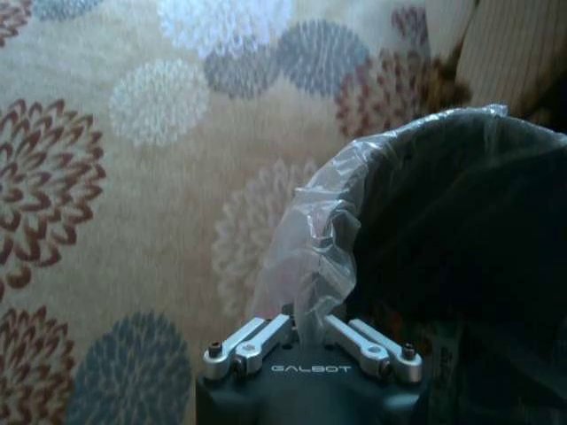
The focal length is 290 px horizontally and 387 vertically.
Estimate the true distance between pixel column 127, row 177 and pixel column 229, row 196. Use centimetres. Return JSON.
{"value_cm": 23.8}

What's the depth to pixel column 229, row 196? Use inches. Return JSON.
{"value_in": 26.7}

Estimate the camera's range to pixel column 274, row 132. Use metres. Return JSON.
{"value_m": 0.692}

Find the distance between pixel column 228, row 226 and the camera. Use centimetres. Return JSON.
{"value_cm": 67.8}

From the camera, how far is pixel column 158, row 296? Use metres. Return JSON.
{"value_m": 0.652}

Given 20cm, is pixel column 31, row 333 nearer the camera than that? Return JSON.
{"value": false}

